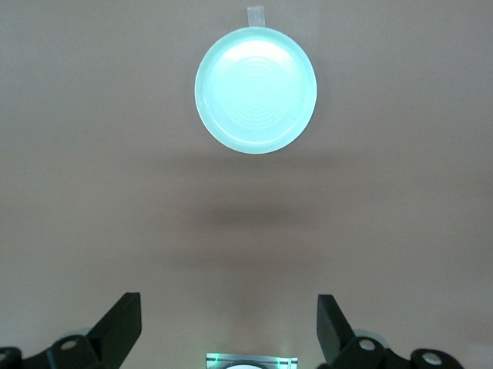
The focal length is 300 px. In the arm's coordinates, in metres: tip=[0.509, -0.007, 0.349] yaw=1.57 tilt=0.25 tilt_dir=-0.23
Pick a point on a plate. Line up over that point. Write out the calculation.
Plate: at (256, 82)
Going straight down, the gripper lands at: (254, 155)
Error right in the image ≈ 0.005 m
Error up in the image ≈ 0.115 m
Image right, in the arm's axes = (cos(yaw), sin(yaw)) = (cos(1.57), sin(1.57)) = (0.001, 1.000)
Image up, in the arm's axes = (-sin(yaw), cos(yaw)) = (-1.000, 0.001)
Move = error right × image right + error up × image up = 0.005 × (0.001, 1.000) + 0.115 × (-1.000, 0.001) = (-0.115, 0.005) m
Target = tip + move = (0.509, -0.007) + (-0.115, 0.005) = (0.394, -0.002) m
Distance to move = √((-0.115)² + 0.005²) = 0.115 m
Lined up before moving (within 0.02 m)? 0.115 ≥ 0.02, so no
